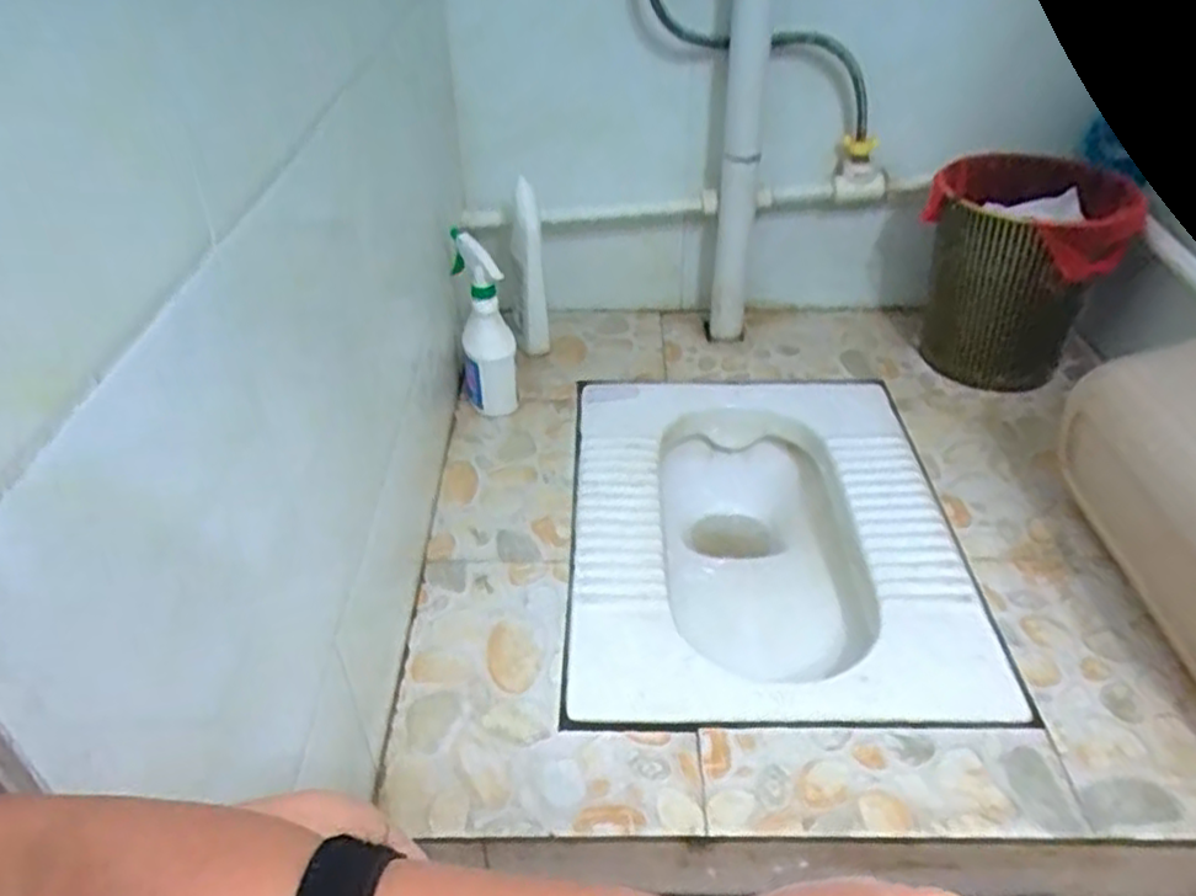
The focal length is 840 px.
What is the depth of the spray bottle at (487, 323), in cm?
105.7
